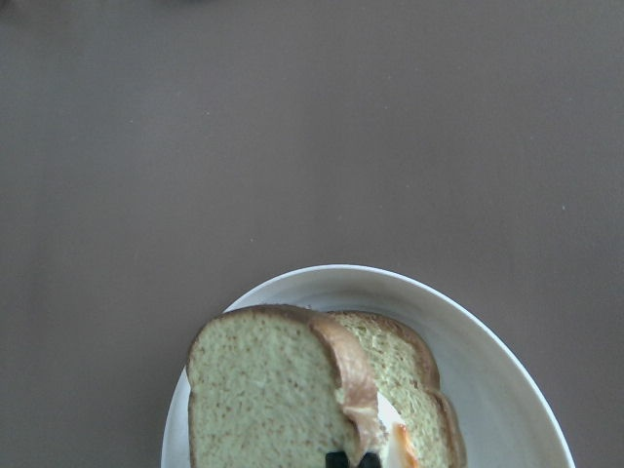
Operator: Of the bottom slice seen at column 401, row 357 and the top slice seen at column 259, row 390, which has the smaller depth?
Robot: top slice
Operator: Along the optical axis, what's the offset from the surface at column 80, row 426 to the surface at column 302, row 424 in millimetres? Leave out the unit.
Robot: -160
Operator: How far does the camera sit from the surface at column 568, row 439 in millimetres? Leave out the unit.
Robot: 185
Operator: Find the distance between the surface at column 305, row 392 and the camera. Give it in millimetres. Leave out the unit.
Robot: 159
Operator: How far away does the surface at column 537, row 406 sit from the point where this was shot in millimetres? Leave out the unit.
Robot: 177
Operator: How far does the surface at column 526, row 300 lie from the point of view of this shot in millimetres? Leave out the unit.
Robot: 202
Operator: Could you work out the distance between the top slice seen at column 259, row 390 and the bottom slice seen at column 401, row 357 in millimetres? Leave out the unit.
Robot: 67
